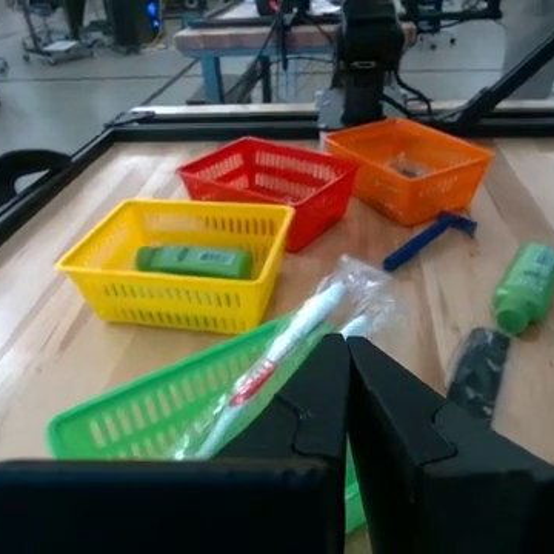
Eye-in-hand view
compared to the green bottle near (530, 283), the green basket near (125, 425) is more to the left in this shot.
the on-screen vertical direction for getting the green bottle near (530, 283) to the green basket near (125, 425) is down
